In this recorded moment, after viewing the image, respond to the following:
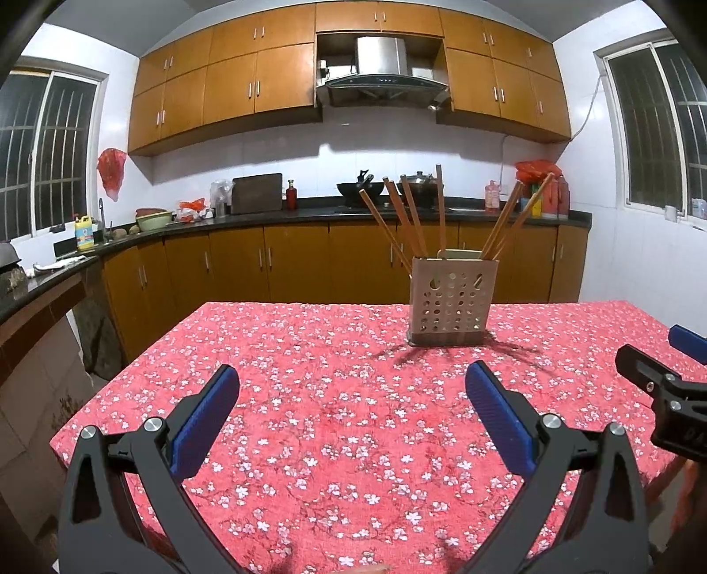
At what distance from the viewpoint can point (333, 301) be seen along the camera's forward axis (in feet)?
5.335

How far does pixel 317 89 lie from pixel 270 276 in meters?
1.251

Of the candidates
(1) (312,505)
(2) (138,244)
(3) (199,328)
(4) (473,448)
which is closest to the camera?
(1) (312,505)

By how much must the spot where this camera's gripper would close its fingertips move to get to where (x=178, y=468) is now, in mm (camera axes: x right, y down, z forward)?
(-51, 19, -76)

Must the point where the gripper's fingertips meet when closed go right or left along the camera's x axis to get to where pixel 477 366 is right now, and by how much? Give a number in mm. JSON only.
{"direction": "right", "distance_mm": 52}

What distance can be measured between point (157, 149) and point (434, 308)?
2475 mm

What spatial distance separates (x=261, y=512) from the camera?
157 millimetres

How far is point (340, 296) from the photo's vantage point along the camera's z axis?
5.306 feet

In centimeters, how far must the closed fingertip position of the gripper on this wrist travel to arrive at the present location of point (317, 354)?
28.6

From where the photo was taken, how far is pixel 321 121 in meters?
1.795

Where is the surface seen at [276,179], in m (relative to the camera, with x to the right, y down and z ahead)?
(-0.577, -0.819, 1.904)

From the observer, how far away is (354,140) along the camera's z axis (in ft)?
6.076

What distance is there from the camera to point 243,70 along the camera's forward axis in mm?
1330

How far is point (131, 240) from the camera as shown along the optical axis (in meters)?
1.174

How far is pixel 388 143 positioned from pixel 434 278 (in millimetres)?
1833

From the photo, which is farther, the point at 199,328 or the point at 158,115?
the point at 158,115

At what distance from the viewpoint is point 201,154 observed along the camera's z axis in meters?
1.852

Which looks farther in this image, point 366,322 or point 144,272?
point 144,272

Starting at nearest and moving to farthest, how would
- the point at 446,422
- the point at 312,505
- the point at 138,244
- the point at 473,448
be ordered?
the point at 312,505 < the point at 473,448 < the point at 446,422 < the point at 138,244

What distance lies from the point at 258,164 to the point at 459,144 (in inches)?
63.03

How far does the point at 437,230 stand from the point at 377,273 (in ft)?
1.415

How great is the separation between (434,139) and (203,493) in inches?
89.54

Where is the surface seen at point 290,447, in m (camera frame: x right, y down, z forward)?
(-0.061, 0.159, 0.230)

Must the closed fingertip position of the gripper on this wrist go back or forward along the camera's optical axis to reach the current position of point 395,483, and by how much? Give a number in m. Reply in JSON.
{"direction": "forward", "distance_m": 0.061}

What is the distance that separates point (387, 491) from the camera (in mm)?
184

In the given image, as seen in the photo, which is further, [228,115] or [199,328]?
[228,115]

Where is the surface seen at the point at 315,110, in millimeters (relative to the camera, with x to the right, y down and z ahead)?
(-252, -1186, 1542)
